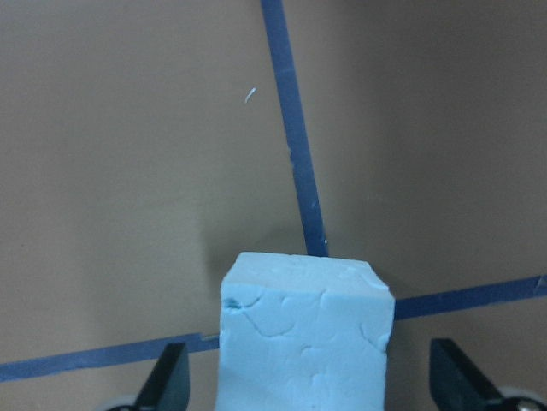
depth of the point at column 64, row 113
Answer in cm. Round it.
That's 19 centimeters.
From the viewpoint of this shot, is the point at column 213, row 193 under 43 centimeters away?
Yes.
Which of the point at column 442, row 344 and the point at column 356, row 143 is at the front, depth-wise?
The point at column 442, row 344, I think.
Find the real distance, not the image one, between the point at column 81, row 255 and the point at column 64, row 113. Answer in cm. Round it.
Just about 7 centimeters.
